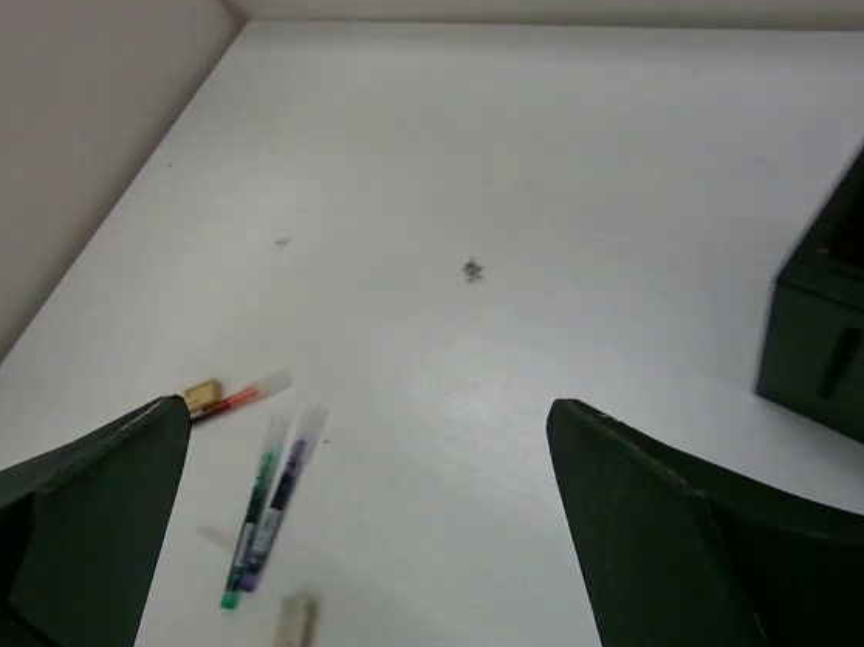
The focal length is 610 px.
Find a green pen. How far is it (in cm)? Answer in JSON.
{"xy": [279, 427], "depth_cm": 47.7}
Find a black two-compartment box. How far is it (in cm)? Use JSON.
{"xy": [812, 370], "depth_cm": 28.4}
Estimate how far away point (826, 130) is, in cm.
39.8
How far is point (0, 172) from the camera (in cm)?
64.5
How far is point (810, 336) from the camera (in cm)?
26.2
